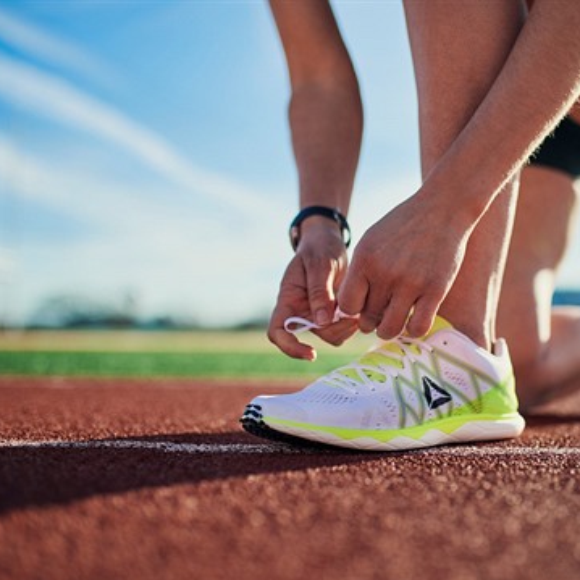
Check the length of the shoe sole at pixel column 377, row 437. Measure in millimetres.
About 249 millimetres, I think.

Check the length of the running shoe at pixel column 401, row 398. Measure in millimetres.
About 255 millimetres, I think.

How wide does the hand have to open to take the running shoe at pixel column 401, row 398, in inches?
Probably around 3.9 inches.

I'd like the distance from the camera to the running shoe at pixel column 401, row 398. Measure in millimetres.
About 1108 millimetres from the camera.

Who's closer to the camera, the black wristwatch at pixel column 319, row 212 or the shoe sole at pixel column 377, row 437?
It's the shoe sole.

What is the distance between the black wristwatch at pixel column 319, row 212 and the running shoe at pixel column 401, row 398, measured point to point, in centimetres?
25.1 centimetres

